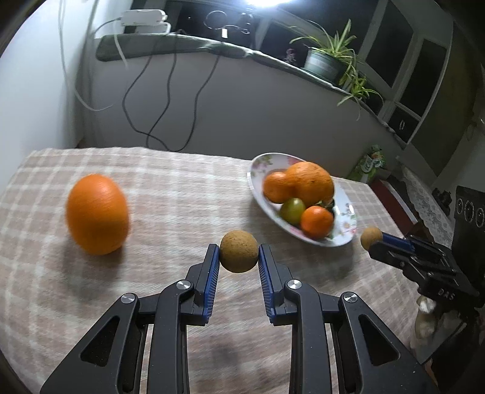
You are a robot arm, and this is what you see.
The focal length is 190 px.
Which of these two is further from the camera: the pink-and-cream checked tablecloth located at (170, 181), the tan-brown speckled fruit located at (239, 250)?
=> pink-and-cream checked tablecloth
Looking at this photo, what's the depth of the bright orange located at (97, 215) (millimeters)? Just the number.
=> 111
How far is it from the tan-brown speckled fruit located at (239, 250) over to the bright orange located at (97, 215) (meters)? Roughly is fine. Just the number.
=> 0.11
